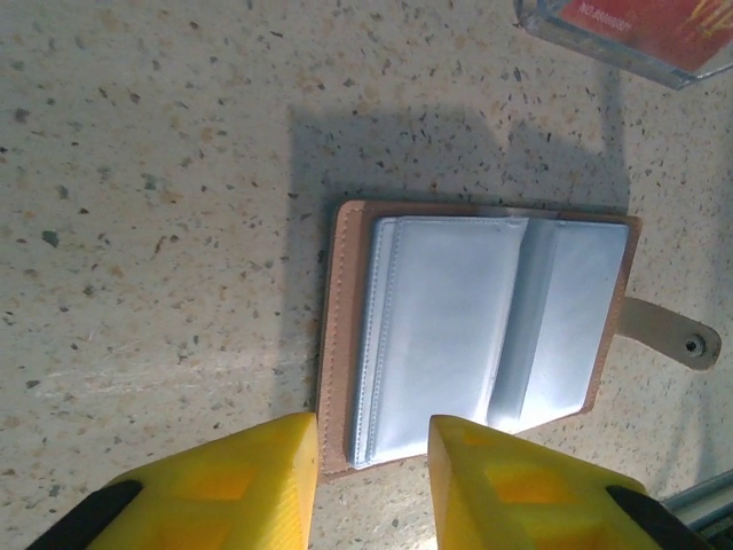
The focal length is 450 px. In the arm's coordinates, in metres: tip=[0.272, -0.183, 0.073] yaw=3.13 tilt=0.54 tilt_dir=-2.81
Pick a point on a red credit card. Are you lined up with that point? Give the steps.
Red credit card: pixel (683, 33)
Going straight down, the gripper lands at: (279, 328)
Offset right in the image ≈ 0.159 m
Offset up in the image ≈ 0.098 m
Image right, in the arm's axes = (cos(yaw), sin(yaw)) = (cos(3.13), sin(3.13)) = (-1.000, 0.012)
Image up, in the arm's axes = (-sin(yaw), cos(yaw)) = (-0.012, -1.000)
Move = offset right * image right + offset up * image up = 0.159 * (-1.000, 0.012) + 0.098 * (-0.012, -1.000) = (-0.160, -0.096) m
New position = tip + move = (0.272, -0.183) + (-0.160, -0.096) = (0.112, -0.279) m
Distance to move = sqrt((-0.160)^2 + (-0.096)^2) = 0.187 m
Lined up (within 0.02 m)? 0.187 >= 0.02, so no
